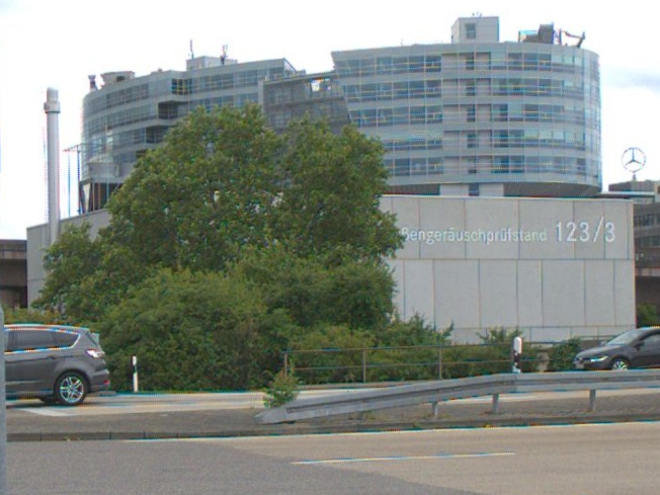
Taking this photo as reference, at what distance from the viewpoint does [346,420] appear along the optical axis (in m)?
25.4

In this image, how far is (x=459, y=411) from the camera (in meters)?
27.6

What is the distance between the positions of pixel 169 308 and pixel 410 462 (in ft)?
104

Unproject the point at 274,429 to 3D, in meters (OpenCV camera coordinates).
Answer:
(-0.82, 2.60, 24.34)

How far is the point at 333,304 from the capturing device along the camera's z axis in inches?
2131

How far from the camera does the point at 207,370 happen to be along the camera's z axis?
51190mm

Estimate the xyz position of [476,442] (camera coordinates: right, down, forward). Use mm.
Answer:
(1987, 2557, 22530)

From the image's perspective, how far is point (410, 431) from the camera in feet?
80.9

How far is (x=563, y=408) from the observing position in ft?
93.6

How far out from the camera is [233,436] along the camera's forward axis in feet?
77.9

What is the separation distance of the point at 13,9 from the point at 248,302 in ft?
136

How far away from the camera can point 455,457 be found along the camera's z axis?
20.1m

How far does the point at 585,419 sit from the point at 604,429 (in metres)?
1.91

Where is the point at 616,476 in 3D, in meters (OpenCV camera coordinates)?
(3.05, 2.33, 17.69)

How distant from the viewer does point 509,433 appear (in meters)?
24.3
